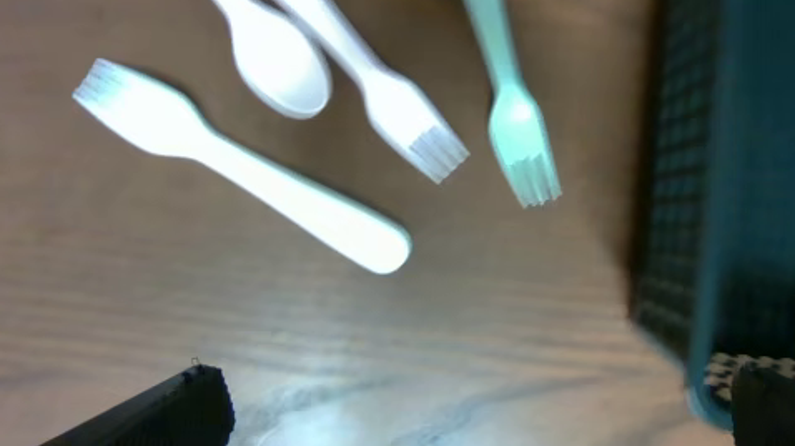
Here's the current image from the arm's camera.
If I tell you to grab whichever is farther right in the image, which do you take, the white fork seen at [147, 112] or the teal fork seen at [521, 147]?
The teal fork.

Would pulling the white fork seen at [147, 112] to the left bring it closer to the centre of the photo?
No.

